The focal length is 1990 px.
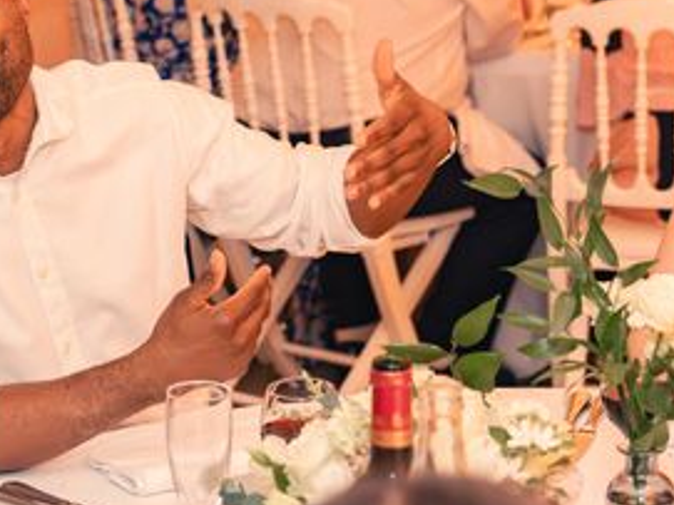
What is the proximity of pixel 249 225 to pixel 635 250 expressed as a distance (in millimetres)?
1561

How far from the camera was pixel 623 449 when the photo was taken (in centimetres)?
160

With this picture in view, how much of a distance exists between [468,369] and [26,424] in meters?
0.59

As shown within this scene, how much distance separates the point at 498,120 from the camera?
4784 millimetres

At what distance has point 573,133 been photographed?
183 inches

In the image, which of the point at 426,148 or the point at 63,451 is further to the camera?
the point at 426,148

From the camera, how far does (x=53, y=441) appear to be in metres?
2.06

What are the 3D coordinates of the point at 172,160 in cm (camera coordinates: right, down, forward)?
(-21, -12, 260)

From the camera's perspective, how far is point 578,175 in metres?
4.41

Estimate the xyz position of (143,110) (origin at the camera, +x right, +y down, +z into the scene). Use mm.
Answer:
(-250, -182, 2573)

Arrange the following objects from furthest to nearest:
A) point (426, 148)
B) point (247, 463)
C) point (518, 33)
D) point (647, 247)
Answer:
1. point (518, 33)
2. point (647, 247)
3. point (426, 148)
4. point (247, 463)

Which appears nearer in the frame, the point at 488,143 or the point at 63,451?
the point at 63,451

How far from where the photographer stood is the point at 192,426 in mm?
1745

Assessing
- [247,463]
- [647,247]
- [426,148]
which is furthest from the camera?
[647,247]

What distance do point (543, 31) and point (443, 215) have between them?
36.8 inches

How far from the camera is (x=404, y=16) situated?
4.56 m

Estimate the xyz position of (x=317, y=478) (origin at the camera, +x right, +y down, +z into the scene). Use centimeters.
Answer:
(-2, 18, 158)

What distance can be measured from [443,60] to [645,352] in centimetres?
311

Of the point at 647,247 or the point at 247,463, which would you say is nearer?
the point at 247,463

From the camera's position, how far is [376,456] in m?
1.47

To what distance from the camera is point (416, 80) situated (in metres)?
4.59

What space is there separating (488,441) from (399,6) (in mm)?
3075

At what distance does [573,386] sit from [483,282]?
2.79 metres
